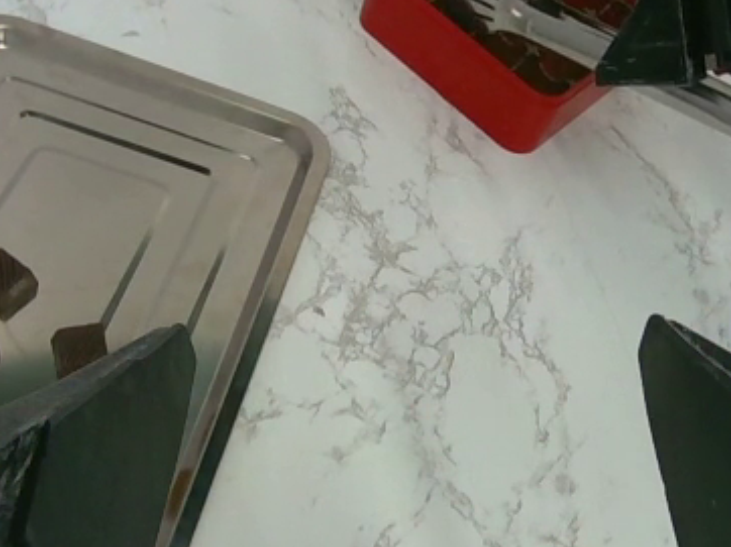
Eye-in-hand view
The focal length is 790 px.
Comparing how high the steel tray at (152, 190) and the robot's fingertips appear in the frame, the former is higher.
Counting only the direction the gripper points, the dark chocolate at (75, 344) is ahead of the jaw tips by 14.0 cm.
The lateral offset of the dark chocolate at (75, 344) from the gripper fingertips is 17.7 cm left.
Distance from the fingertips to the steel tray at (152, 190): 38.3 cm.
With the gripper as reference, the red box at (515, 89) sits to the right.
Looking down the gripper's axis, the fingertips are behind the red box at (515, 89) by 36.1 cm.
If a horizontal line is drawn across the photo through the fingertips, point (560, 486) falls below it.
